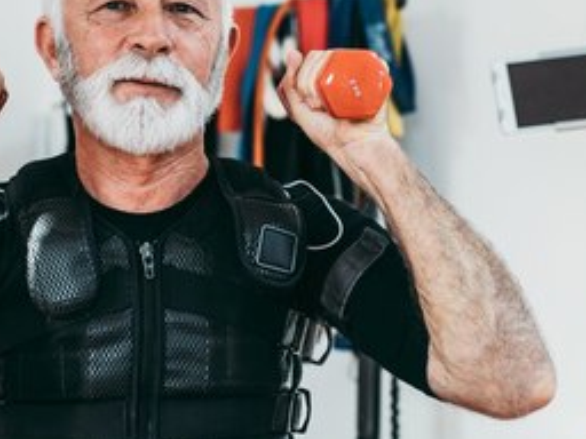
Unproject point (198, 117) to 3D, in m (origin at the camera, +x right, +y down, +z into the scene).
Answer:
(-0.12, -0.13, 1.63)

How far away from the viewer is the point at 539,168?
279cm

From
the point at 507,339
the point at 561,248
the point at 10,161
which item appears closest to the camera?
the point at 507,339

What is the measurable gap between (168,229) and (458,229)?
1.20 ft

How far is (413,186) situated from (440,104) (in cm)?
147

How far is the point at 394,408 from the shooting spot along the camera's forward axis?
110 inches

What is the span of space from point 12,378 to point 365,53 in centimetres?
58

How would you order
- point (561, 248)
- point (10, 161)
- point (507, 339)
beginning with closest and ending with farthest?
point (507, 339) → point (561, 248) → point (10, 161)

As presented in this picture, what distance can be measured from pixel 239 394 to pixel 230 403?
2 cm

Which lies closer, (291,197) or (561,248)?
(291,197)

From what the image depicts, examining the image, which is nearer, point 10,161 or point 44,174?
point 44,174

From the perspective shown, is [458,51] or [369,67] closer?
[369,67]

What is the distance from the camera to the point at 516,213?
2824 millimetres

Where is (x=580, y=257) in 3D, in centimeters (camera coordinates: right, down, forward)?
(63, 8, 273)

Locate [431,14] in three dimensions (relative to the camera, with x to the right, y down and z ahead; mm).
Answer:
(325, -481, 2928)

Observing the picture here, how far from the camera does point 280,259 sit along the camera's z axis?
1.56 m

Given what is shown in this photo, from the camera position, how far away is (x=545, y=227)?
2780mm

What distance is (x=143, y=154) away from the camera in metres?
1.60

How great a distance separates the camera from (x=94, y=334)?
4.91 ft

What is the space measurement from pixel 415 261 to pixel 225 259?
25cm

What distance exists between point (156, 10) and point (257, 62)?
1329 mm

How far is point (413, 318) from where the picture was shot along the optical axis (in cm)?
153

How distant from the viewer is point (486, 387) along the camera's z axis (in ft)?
4.87
